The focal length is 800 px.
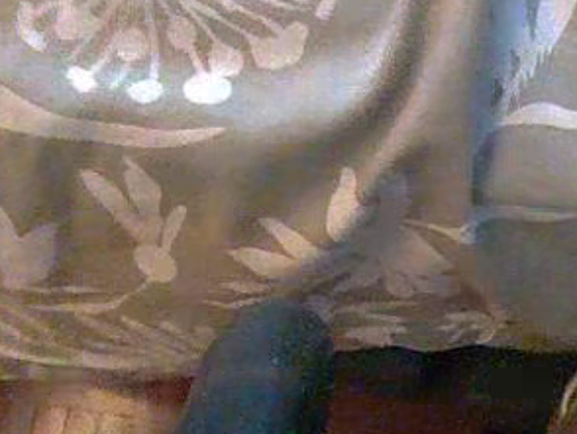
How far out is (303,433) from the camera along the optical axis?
0.243 feet

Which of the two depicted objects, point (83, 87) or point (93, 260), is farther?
point (93, 260)

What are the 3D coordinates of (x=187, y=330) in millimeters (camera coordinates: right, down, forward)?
(-32, 36, 253)

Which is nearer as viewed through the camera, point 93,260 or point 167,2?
point 167,2

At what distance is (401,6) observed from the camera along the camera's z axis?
0.16m

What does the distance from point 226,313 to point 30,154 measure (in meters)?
0.07

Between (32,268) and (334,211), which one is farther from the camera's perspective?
(32,268)

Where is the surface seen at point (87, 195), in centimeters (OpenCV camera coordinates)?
(-4.7, -0.5, 19.8)

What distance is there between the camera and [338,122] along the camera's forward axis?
0.17 m

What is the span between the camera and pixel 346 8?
163mm

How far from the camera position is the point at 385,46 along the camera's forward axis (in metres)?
0.16

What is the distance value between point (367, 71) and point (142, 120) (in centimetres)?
5.1

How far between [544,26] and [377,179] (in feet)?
0.15

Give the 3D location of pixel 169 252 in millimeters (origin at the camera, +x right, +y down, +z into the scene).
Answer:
(-30, 10, 210)

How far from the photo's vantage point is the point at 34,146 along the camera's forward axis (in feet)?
0.62

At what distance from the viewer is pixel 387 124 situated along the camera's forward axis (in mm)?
167

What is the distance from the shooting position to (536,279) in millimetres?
197

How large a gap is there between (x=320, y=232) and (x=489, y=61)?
56 mm

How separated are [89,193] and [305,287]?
60mm

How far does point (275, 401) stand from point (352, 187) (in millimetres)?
106

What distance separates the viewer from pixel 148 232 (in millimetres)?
204
